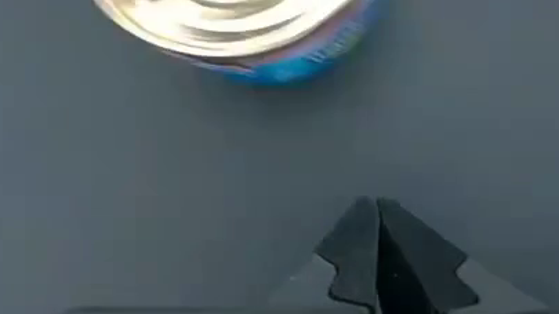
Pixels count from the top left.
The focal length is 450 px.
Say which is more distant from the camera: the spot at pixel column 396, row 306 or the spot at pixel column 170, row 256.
Of the two, the spot at pixel column 396, row 306 and the spot at pixel column 170, row 256, the farther is the spot at pixel column 170, row 256.
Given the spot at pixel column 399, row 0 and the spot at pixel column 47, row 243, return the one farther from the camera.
Of the spot at pixel column 399, row 0 and the spot at pixel column 47, row 243, the more remote from the camera is the spot at pixel column 47, row 243.
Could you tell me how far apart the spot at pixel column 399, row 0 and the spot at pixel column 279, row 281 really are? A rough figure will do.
Taking depth into account, the spot at pixel column 399, row 0 and the spot at pixel column 279, row 281 are 103 millimeters apart.
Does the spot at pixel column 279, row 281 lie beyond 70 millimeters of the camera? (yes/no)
yes
